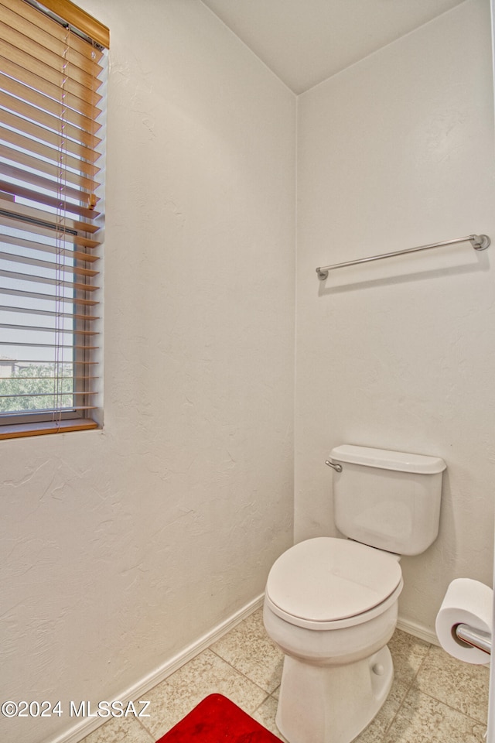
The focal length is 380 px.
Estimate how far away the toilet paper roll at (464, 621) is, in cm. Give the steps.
Edges: (464, 578), (464, 662)
True span: about 9.5 cm
Apparent span = 662 - 578 = 84 px
Distance from the camera = focal length * true span / apparent span = 380 * 9.5 / 84 = 43.0 cm
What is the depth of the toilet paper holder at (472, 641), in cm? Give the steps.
Edges: (453, 630), (491, 645)
True span: about 4.3 cm
Apparent span = sqrt((491 - 453)^2 + (645 - 630)^2) = 41 px
Distance from the camera = focal length * true span / apparent span = 380 * 4.3 / 41 = 39.9 cm
